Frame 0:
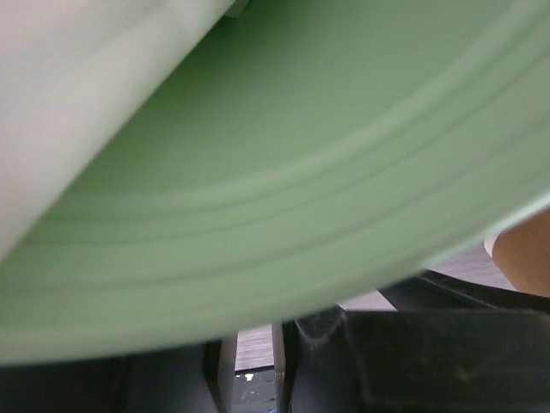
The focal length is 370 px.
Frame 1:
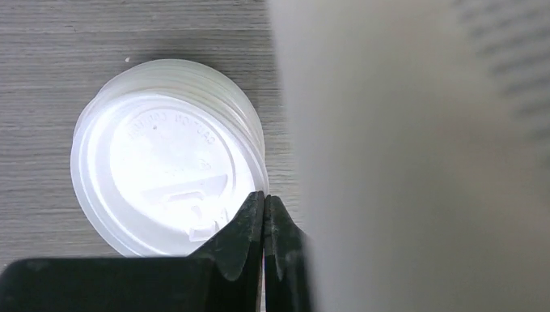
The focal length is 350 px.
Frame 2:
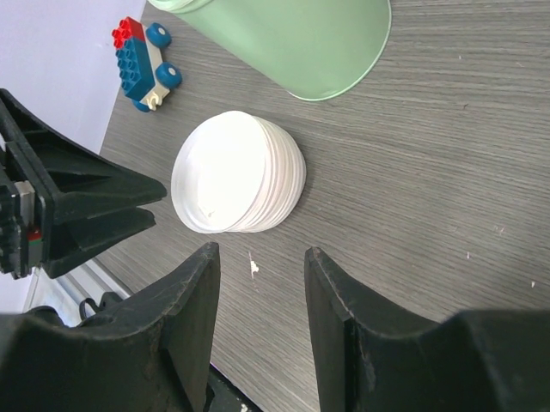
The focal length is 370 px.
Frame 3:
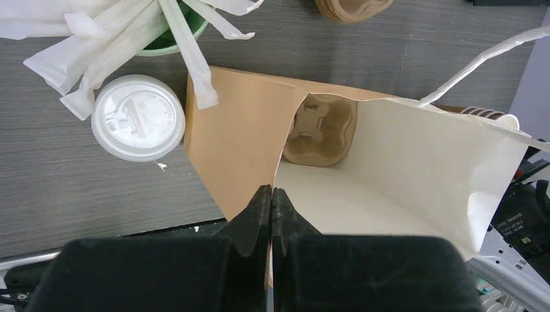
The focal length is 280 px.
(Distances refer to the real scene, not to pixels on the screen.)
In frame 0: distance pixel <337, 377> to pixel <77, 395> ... 0.025 m.
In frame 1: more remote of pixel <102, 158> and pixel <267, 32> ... Pixel <267, 32>.
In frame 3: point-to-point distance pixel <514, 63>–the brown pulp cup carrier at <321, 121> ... 0.544 m.
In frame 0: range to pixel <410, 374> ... 0.031 m.
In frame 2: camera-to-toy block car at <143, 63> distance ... 0.399 m.
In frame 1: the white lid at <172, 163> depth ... 0.154 m.
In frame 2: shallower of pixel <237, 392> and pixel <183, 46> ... Pixel <237, 392>.
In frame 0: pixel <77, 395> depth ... 0.029 m.
